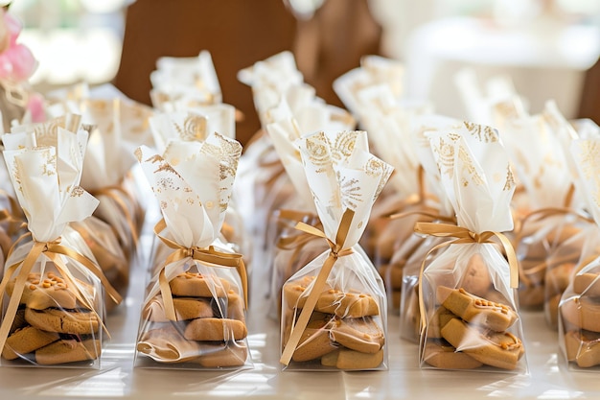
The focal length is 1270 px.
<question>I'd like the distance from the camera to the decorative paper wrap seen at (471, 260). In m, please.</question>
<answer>Somewhere near 1.103 m.</answer>
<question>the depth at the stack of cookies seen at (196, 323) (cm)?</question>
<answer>Estimated at 105.2 cm.</answer>
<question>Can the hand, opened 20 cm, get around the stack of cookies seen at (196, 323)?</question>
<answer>yes</answer>
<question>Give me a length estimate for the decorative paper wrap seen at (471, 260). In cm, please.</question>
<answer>Looks like 21.0 cm.</answer>
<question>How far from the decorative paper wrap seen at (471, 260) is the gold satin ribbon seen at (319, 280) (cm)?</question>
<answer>I'd say 13.7 cm.</answer>
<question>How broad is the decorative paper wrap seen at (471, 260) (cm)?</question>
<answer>Approximately 7.8 cm.</answer>
